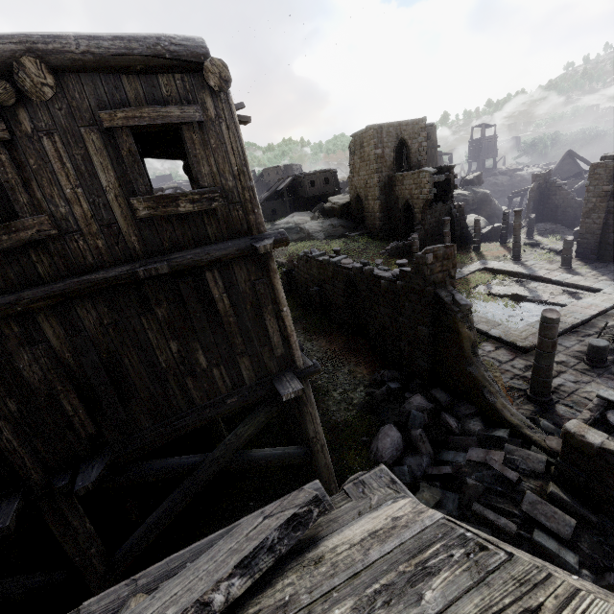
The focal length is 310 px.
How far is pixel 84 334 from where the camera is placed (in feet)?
15.2

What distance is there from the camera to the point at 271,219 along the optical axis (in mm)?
46875

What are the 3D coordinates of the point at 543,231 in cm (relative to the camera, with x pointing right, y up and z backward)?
(2342, 746, -3041)

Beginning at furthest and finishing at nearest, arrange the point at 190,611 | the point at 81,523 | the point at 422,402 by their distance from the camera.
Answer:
the point at 422,402 → the point at 81,523 → the point at 190,611

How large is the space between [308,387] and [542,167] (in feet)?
216

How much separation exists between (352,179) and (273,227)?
1025 centimetres

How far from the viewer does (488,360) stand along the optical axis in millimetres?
13289

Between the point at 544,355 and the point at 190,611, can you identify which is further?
the point at 544,355

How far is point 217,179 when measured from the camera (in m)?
4.96

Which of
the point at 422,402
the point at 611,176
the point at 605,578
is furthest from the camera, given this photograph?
the point at 611,176

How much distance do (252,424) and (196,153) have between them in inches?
199

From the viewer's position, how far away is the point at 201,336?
5406 millimetres

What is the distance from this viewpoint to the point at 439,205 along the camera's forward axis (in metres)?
27.5

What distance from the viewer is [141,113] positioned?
4.25 m

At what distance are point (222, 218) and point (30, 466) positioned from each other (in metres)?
4.85

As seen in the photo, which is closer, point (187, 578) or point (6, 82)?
point (187, 578)

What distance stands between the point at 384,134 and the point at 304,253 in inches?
694

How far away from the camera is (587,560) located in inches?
244

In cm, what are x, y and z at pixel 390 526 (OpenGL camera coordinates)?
(51, -134, -187)

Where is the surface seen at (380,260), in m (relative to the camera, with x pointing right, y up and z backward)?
(5.63, 3.57, -23.56)

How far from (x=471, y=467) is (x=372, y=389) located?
168 inches

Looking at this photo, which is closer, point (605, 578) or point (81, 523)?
point (81, 523)

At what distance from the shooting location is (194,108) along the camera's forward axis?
178 inches
